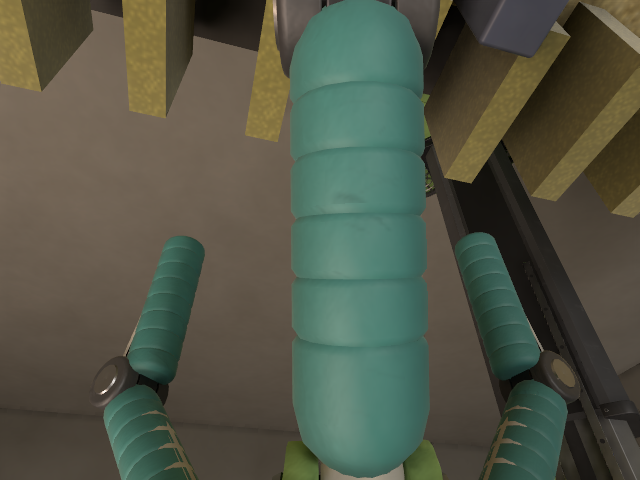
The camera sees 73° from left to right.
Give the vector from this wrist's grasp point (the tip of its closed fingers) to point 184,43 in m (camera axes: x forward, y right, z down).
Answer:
(0.087, -0.071, -0.080)

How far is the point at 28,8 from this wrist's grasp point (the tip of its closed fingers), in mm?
144

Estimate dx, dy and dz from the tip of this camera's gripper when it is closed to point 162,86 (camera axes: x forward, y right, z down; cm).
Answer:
(6.0, -7.3, -4.9)

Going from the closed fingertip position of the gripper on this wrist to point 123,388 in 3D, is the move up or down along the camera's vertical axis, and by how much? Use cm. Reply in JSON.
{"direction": "down", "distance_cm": 5.6}

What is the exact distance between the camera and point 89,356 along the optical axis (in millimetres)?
2209

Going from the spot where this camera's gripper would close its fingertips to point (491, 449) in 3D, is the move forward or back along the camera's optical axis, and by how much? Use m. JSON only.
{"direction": "back", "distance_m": 0.031}

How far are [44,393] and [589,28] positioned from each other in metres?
3.076

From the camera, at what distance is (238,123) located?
1215 millimetres

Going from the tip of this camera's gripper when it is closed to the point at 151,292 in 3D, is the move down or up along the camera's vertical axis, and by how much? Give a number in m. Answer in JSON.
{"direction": "down", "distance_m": 0.034}

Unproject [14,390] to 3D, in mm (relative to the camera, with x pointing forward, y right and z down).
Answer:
(2501, -1769, 871)

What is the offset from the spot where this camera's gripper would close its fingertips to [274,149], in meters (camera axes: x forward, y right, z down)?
(1.151, -0.138, -0.250)

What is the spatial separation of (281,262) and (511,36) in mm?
1533

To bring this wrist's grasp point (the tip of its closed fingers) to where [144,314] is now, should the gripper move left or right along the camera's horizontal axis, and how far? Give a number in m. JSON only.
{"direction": "left", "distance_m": 0.054}

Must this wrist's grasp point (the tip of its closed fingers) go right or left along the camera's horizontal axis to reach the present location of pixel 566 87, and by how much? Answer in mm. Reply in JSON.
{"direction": "right", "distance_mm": 126}

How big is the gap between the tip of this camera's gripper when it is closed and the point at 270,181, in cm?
126.3

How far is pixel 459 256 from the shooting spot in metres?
0.147

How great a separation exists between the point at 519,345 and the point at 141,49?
6.98 inches

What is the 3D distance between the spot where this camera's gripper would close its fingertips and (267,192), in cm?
129.4

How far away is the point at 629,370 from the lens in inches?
93.64

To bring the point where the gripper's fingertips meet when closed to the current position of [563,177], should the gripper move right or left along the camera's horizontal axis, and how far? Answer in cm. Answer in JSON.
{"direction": "right", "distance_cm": 12.7}
